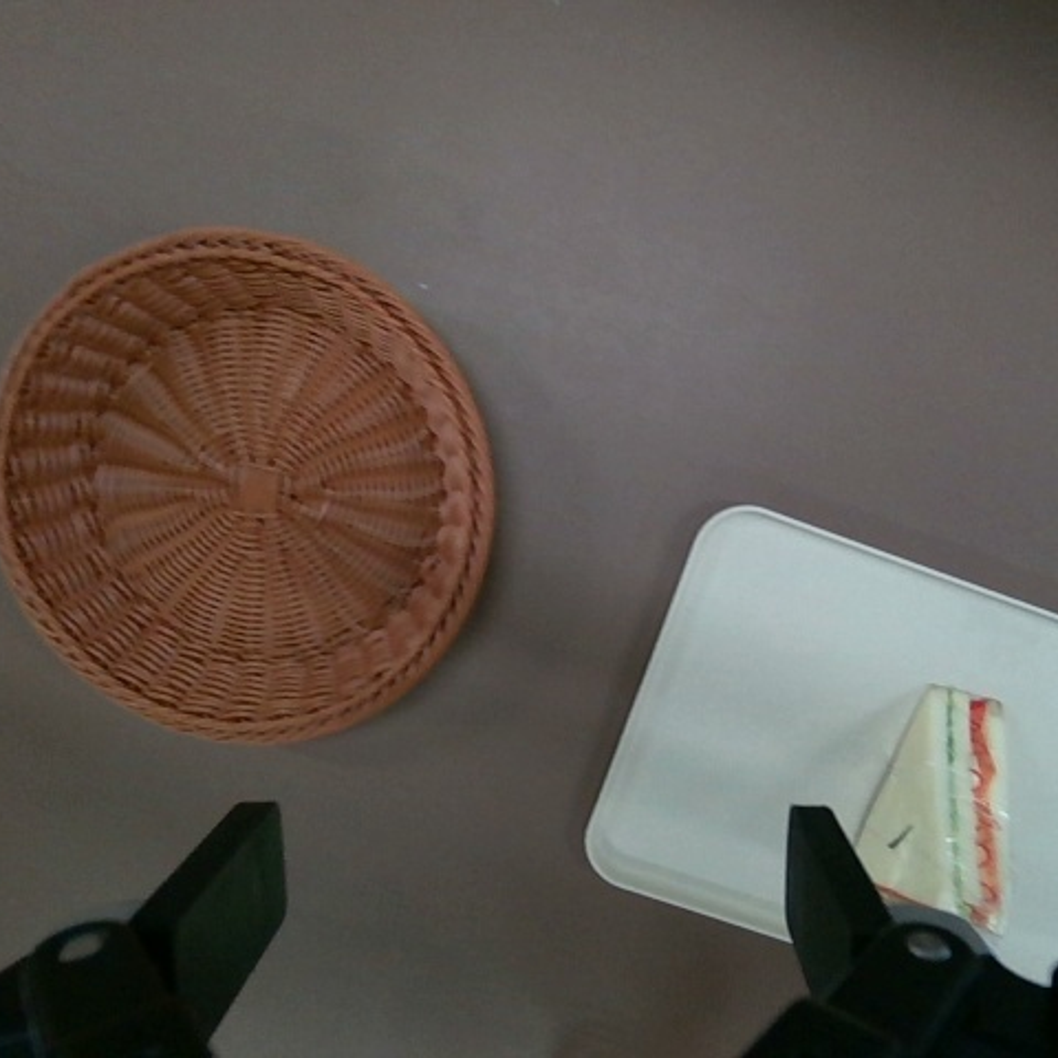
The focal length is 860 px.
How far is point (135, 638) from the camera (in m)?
0.524
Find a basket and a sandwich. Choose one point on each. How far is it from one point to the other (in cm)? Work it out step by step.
Basket: at (236, 486), depth ≈ 52.6 cm
Sandwich: at (953, 805), depth ≈ 50.0 cm
Gap across the image ≈ 47.1 cm
Depth gap = 52.6 − 50.0 = 2.6 cm
Straight-line distance = √(gap across the image² + depth gap²) = √(47.1² + 2.6²) = 47.2 cm
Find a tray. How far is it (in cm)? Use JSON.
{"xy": [776, 684], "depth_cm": 55.1}
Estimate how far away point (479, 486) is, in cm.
48.0
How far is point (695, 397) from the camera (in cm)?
52.8
